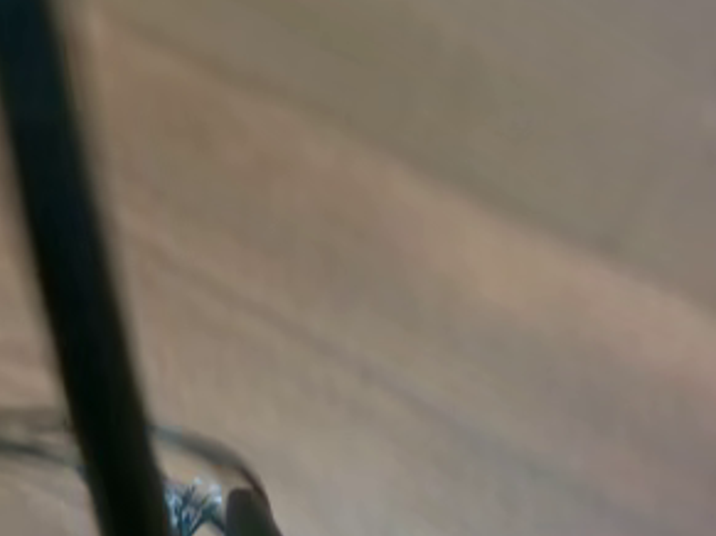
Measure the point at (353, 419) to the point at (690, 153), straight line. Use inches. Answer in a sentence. From the point at (353, 419) to the point at (690, 153) it is 9.3 in.
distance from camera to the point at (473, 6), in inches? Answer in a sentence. Measured from the camera, the point at (473, 6) is 18.0 in away.
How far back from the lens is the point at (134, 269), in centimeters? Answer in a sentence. From where the picture was taken, the point at (134, 269) is about 41.8 cm away.
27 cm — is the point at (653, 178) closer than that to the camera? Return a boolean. False
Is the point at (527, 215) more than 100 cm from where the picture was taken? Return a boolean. False
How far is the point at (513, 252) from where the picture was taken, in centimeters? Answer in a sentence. The point at (513, 252) appears at a camera distance of 49.3 cm.
